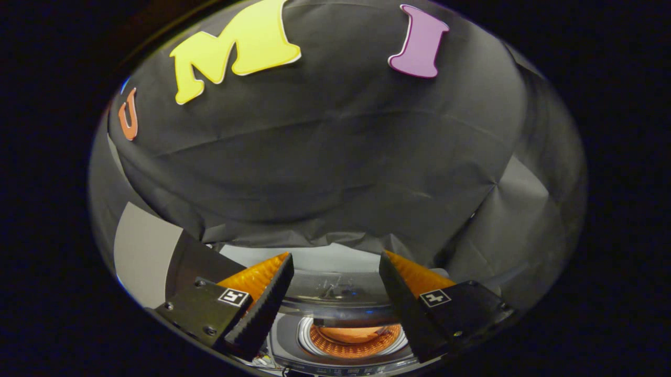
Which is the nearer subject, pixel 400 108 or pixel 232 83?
pixel 232 83

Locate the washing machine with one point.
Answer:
(343, 313)

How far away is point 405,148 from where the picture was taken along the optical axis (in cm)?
44.9

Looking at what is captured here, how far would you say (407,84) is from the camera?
285 mm

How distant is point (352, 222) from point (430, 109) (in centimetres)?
63.7

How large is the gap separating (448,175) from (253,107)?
58.6 centimetres

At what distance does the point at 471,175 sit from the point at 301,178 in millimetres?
552

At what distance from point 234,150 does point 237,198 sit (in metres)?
0.301

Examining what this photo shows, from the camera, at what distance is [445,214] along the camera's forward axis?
53.6cm

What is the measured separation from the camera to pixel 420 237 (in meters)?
0.677

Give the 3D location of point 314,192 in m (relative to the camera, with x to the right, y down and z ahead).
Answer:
(-0.097, 0.009, 0.625)

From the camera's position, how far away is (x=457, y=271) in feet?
1.546

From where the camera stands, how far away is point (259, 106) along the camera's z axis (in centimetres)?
30.2

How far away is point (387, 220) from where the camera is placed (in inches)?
27.66

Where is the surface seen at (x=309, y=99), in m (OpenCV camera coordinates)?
(-0.067, -0.229, 0.313)

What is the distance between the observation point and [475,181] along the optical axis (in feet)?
1.319

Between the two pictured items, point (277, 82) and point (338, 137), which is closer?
point (277, 82)

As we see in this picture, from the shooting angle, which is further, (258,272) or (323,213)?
(323,213)
